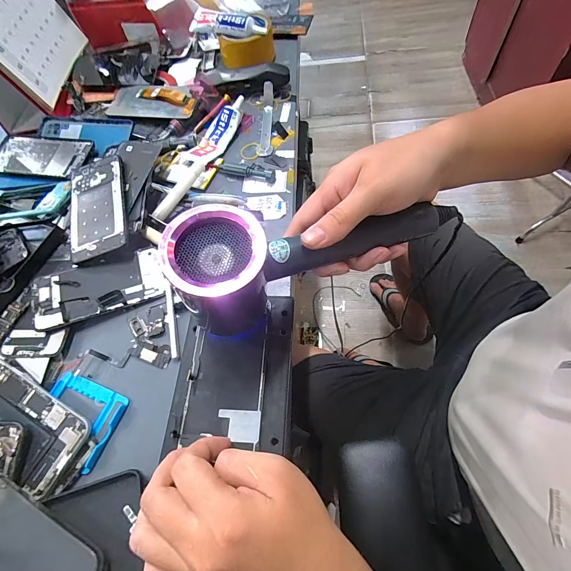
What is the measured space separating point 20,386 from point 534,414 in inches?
18.76

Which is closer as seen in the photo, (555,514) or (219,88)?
(555,514)

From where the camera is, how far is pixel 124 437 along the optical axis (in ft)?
1.00

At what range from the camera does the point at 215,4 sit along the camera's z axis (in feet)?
1.79

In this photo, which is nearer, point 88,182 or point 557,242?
point 88,182

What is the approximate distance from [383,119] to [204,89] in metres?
1.27

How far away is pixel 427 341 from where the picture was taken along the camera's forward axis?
0.99m

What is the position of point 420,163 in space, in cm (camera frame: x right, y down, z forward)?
(10.2, -9.2, 23.8)

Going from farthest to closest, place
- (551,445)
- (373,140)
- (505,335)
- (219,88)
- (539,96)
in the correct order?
1. (373,140)
2. (219,88)
3. (505,335)
4. (539,96)
5. (551,445)

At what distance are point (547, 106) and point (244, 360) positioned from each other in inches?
15.49

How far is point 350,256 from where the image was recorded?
0.28 meters

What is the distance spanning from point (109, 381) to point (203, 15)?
58.8 cm

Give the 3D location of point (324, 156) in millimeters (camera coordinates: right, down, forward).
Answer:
(179, -587, 1446)

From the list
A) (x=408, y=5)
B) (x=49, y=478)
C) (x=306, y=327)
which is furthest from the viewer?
(x=408, y=5)

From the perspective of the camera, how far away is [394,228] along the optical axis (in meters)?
0.28

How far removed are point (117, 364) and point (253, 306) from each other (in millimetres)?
160

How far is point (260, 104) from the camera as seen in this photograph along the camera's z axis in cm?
51.3

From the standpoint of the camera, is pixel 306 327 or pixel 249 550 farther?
pixel 306 327

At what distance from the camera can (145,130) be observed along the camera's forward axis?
1.639 feet

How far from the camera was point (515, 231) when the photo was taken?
117.9 centimetres

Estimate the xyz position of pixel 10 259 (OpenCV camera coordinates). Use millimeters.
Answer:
(-331, -31, 383)

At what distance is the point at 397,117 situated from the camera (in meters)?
1.50

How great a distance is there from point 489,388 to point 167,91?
1.982 feet
